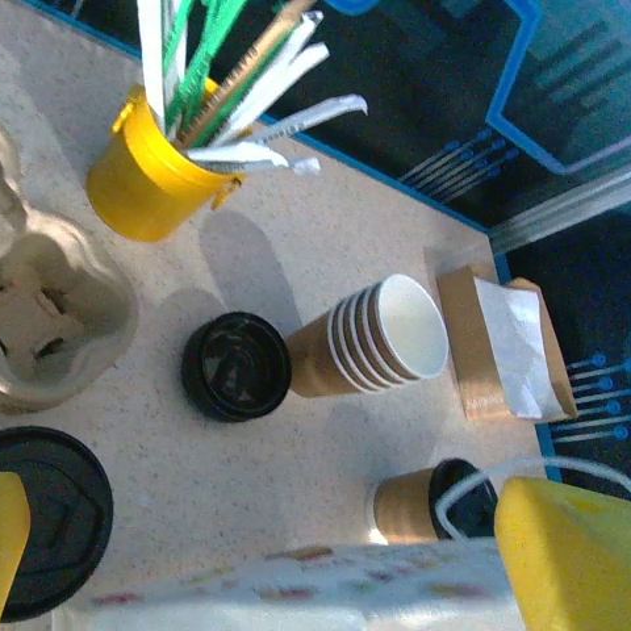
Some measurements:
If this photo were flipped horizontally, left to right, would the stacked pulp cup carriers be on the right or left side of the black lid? right
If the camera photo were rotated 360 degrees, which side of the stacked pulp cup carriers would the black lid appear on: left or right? right
